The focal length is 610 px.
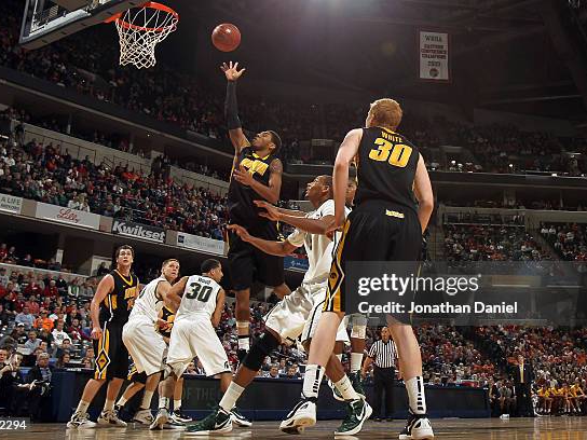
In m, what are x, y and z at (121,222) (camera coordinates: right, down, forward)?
(-6.02, 0.09, 21.10)

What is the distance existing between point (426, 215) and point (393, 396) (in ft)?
26.5

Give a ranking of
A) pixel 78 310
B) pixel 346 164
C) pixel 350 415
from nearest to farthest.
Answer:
pixel 346 164 → pixel 350 415 → pixel 78 310

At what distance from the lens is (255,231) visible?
5.64 metres

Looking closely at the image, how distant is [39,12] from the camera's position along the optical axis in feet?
30.6

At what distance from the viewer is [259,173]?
18.8 feet

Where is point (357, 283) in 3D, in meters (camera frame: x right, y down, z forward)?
(0.38, 0.38, 3.62)

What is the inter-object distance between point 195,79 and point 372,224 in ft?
92.3

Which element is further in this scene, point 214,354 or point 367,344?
point 367,344

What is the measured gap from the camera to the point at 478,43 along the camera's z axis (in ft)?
102

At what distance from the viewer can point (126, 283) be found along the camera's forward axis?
23.7 feet

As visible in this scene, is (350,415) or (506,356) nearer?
(350,415)

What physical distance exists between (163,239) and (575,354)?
16.1m

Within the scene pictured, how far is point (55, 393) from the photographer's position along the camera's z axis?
26.5 ft

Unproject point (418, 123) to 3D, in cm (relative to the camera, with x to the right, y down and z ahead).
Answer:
(689, -534, 3356)

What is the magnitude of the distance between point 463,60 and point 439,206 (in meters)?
8.54

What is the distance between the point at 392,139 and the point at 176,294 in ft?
11.9

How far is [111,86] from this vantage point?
24.7 m

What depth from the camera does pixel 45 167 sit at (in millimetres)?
20412

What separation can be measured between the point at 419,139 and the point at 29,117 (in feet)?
63.1

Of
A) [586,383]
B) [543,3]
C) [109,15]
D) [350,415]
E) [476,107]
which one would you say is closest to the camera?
[350,415]

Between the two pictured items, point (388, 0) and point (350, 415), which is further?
point (388, 0)

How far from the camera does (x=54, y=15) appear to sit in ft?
29.7
